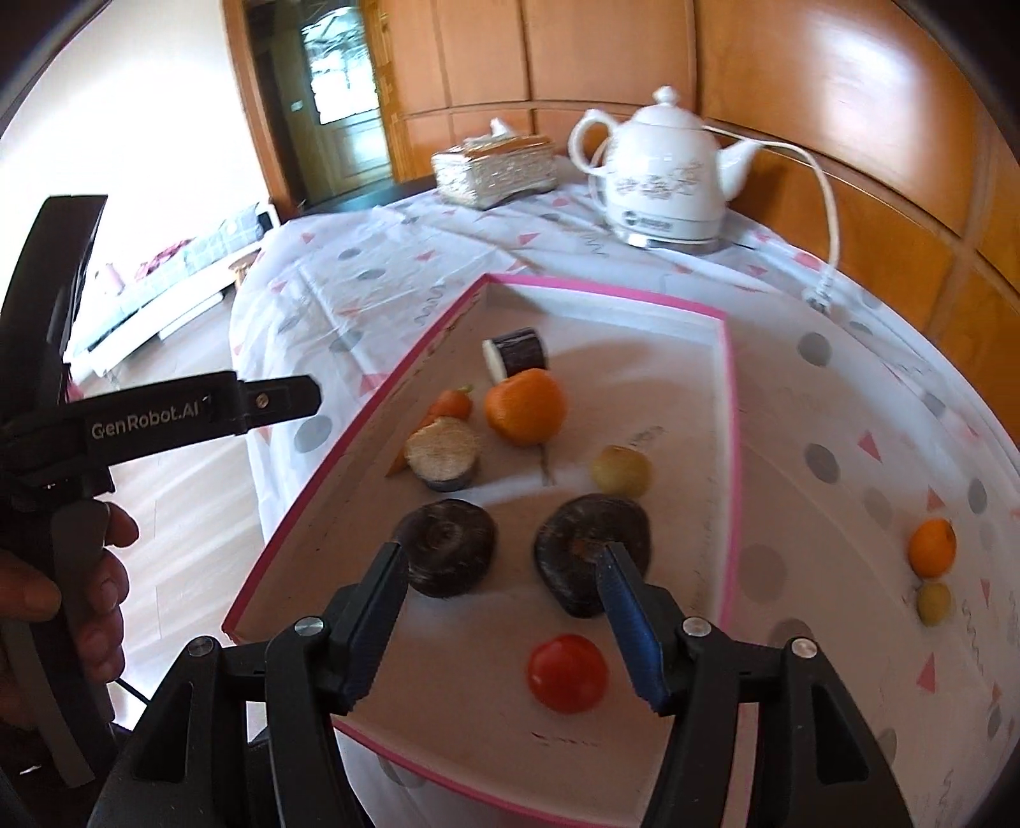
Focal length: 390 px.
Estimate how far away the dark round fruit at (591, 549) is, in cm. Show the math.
Real size ≈ 4.7 cm
Opposite edges: (548, 588), (640, 506)
Size in the image = √((640 - 548)² + (588 - 506)²) = 123 px
Distance from the camera = focal length × real size / size in the image = 390 × 4.7 / 123 = 14.9 cm
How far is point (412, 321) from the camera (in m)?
0.312
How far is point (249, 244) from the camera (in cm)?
156.7
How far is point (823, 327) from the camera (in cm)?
23.2
